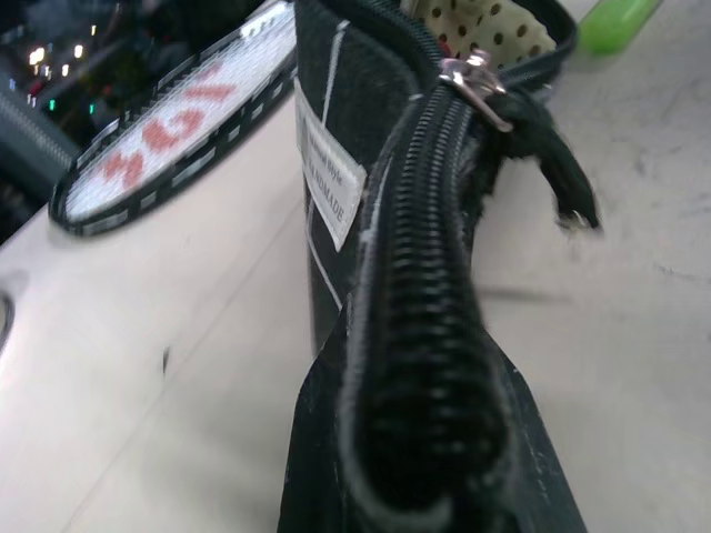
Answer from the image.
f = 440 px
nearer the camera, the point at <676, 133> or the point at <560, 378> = The point at <560, 378>
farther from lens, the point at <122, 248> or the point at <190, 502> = The point at <122, 248>
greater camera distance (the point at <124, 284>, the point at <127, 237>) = The point at <127, 237>
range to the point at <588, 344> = 13.1 cm
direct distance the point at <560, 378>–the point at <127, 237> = 32.5 cm
